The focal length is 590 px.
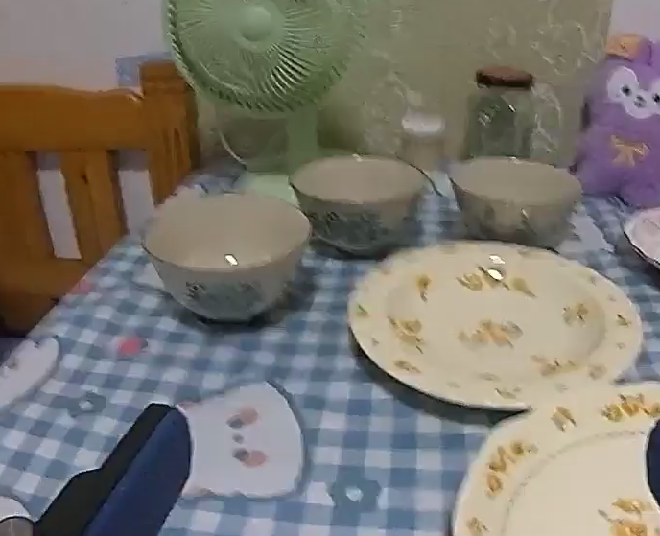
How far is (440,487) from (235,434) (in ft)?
0.418

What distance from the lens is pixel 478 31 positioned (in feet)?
2.297

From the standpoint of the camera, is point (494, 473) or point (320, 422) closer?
point (494, 473)

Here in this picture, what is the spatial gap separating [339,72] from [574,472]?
1.415 ft

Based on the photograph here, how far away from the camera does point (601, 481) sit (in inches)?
11.13

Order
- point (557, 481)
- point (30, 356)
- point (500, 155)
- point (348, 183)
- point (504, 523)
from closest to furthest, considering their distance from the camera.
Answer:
point (504, 523) → point (557, 481) → point (30, 356) → point (348, 183) → point (500, 155)

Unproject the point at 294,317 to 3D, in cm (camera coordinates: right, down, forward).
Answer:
(-2.8, 3.9, 46.2)

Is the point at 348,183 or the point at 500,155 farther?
the point at 500,155

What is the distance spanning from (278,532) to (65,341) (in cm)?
24.5

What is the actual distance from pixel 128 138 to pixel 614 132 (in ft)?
2.158

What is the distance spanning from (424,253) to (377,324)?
0.354ft

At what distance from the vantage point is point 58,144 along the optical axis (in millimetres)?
836

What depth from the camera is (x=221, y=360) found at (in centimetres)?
41.7

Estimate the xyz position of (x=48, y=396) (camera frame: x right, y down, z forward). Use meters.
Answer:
(-0.200, 0.090, 0.375)

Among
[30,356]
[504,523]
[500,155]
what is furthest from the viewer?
[500,155]

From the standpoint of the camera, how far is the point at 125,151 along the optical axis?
0.847m

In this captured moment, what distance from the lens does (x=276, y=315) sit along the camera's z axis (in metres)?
0.466

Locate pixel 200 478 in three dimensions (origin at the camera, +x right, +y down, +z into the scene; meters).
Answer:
(-0.076, 0.120, 0.317)

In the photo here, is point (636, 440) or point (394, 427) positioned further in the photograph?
point (394, 427)

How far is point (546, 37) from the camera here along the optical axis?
68.8cm

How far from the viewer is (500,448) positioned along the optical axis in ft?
0.931

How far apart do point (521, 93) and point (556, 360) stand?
0.384 m

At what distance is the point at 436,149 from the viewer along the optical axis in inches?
27.98
